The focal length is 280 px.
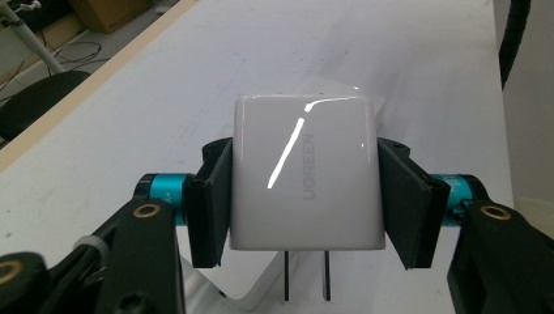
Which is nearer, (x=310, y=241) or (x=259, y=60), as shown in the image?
(x=310, y=241)

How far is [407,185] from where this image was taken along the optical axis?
0.08 metres

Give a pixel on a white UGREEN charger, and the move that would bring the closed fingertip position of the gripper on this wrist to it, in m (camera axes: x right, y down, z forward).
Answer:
(306,173), offset (0.000, -0.002, -0.023)

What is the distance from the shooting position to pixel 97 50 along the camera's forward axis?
214.0cm

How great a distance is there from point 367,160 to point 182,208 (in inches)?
2.29

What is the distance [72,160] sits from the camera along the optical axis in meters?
0.32

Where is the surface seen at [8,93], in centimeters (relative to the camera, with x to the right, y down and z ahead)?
(-180.3, -42.6, 189.0)

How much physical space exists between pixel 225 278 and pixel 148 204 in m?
0.13

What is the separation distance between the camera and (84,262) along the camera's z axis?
0.06 metres

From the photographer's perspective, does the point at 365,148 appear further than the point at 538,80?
No

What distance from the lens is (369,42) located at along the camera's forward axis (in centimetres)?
37.9

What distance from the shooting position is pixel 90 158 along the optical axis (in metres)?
0.32

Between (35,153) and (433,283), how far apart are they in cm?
43.7

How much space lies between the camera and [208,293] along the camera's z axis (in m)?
0.21

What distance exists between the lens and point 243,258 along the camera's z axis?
0.618 ft

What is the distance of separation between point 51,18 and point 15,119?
198.4cm

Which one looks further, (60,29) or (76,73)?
(60,29)

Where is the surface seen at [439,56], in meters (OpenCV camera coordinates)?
(0.194, -0.120, 0.337)
